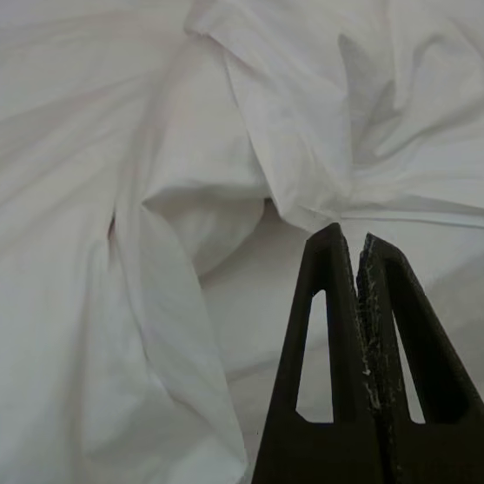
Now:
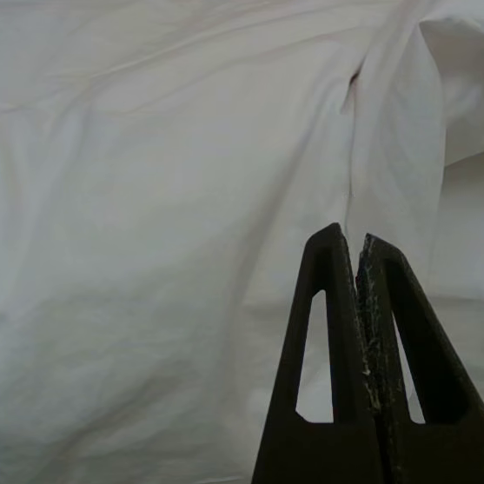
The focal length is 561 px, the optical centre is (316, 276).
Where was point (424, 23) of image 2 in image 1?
[146, 201]
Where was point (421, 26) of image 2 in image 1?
[144, 204]
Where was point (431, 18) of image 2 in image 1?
[149, 196]
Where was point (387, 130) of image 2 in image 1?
[148, 284]
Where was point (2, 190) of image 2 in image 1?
out of view
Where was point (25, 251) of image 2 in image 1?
out of view
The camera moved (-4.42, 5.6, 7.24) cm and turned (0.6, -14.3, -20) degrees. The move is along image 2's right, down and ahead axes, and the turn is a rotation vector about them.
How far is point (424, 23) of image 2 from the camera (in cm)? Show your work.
Match in image 1: (146, 201)
Lens distortion: small
Without the rotation = (146, 201) rotated by (-0.6, 14.3, 20) degrees = (321, 182)
Shift in y = 182 - 23 = 159 px
Pixels from centre = 182 - 276 = -94 px
Depth = (focal length * move down - pixels from centre * move ahead) / shift = (561 * 5.6 - (-94) * 7.24) / 159 = (3141.6 - (-680.56)) / 159 = 3822.16 / 159 = 24.0 cm
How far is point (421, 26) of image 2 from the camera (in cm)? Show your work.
Match in image 1: (144, 204)
Lens distortion: small
Without the rotation = (144, 204) rotated by (-0.6, 14.3, 20) degrees = (319, 184)
Shift in y = 184 - 26 = 158 px
Pixels from centre = 184 - 276 = -92 px
Depth = (focal length * move down - pixels from centre * move ahead) / shift = (561 * 5.6 - (-92) * 7.24) / 158 = (3141.6 - (-666.08)) / 158 = 3807.68 / 158 = 24.1 cm
